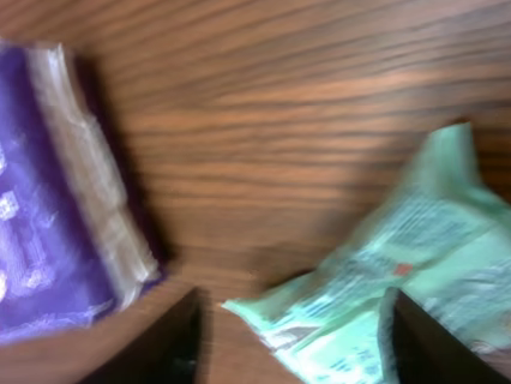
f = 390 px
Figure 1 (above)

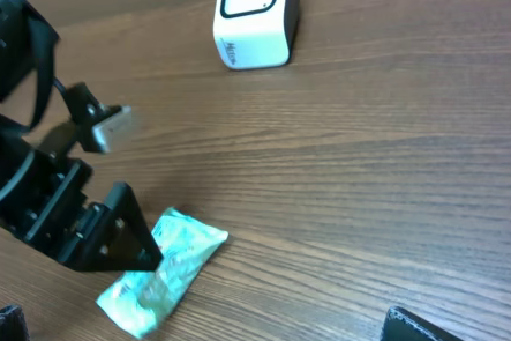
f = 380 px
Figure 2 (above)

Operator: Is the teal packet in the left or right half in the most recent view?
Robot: left
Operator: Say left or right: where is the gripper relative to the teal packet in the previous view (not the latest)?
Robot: left
